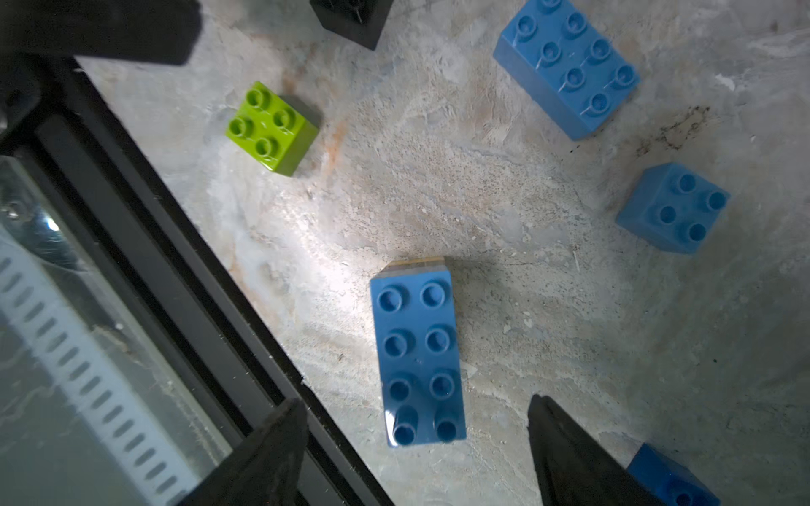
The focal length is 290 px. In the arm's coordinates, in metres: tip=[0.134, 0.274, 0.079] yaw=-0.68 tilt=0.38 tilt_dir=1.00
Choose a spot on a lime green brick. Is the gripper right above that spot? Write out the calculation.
Lime green brick: at (268, 129)
Where the gripper would land: (415, 379)
Offset right in the picture ~ -0.077 m
Offset up in the picture ~ 0.103 m
Picture right, in the arm's axes = (cos(yaw), sin(yaw)) = (cos(-0.68), sin(-0.68)) = (0.778, -0.629)
Picture up, in the arm's axes = (-sin(yaw), cos(yaw)) = (0.629, 0.778)
Move = offset right * picture right + offset up * picture up = -0.077 * (0.778, -0.629) + 0.103 * (0.629, 0.778) = (0.005, 0.129) m
Goal = tip + move = (0.134, 0.274) + (0.005, 0.129) = (0.139, 0.403) m
Distance to move = sqrt(0.005**2 + 0.129**2) = 0.129 m
Lined up (within 0.02 m)? 0.129 >= 0.02, so no
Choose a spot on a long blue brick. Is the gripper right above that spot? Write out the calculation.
Long blue brick: at (561, 60)
Where the gripper would land: (415, 379)
Offset right in the picture ~ 0.066 m
Offset up in the picture ~ 0.130 m
Picture right, in the arm's axes = (cos(yaw), sin(yaw)) = (cos(-0.68), sin(-0.68)) = (0.778, -0.629)
Picture up, in the arm's axes = (-sin(yaw), cos(yaw)) = (0.629, 0.778)
Move = offset right * picture right + offset up * picture up = 0.066 * (0.778, -0.629) + 0.130 * (0.629, 0.778) = (0.133, 0.060) m
Goal = tip + move = (0.134, 0.274) + (0.133, 0.060) = (0.267, 0.334) m
Distance to move = sqrt(0.133**2 + 0.060**2) = 0.146 m
Lined up (within 0.02 m)? 0.146 >= 0.02, so no
